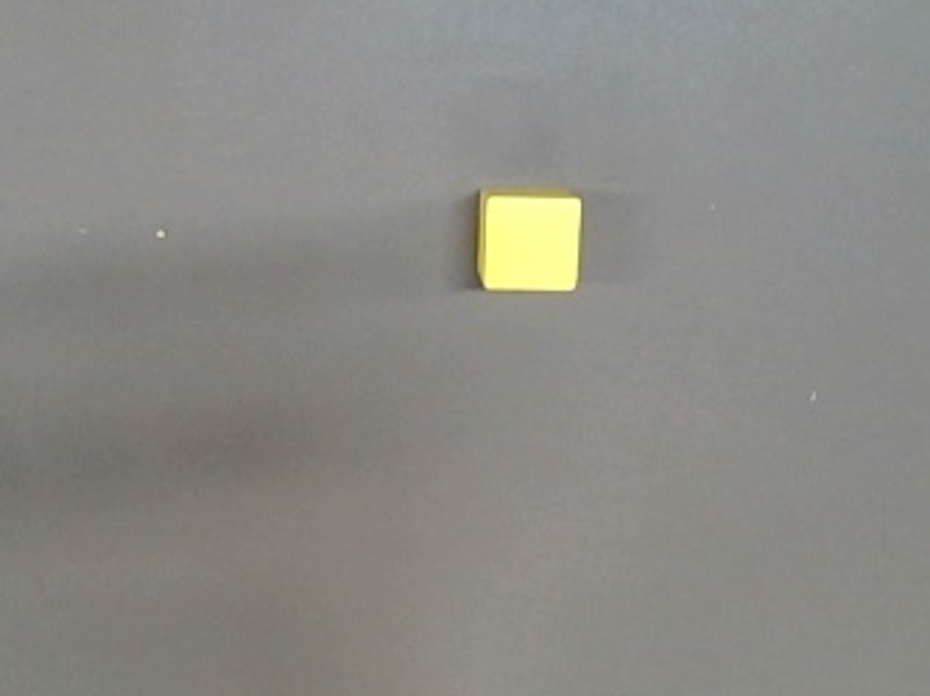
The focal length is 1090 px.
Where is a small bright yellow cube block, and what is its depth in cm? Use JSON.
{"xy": [529, 252], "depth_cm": 56.9}
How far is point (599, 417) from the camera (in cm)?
63.8
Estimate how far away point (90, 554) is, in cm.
67.4
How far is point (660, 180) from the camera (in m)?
0.604
